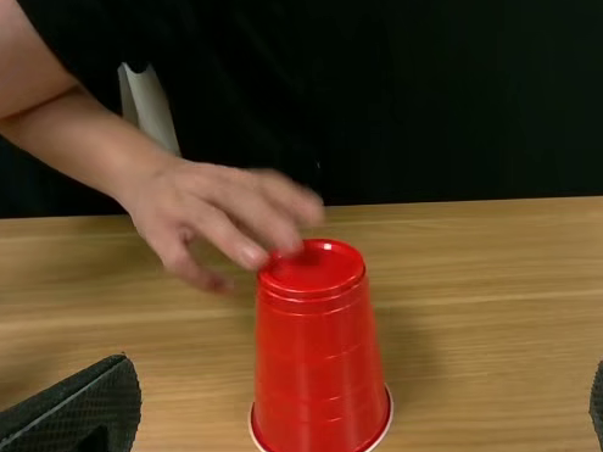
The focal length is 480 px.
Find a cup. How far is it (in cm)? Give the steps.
Pixel: (323, 401)
Opposite edges: (256, 355), (379, 355)
Span in pixels = 379 − 256 = 123 px
Actual span ≈ 7.5 cm
Depth = focal length × actual span ÷ span in pixels = 480 × 7.5 ÷ 123 = 29.3 cm
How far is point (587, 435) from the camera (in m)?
0.296
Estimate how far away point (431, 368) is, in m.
0.354
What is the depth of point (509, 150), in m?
0.932
